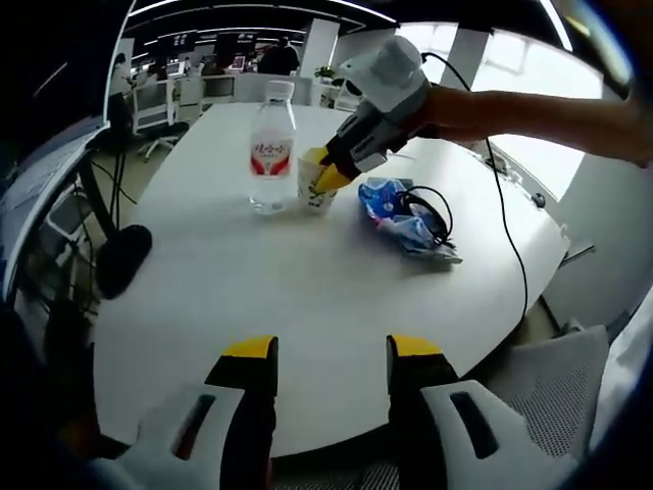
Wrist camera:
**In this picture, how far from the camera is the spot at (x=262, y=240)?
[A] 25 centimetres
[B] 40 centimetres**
A

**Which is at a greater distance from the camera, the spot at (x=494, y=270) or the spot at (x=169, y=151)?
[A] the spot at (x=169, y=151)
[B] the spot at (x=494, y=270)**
A

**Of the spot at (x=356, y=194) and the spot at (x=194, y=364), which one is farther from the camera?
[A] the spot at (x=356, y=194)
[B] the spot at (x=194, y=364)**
A

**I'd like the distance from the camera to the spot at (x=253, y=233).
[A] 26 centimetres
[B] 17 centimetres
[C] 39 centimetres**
A

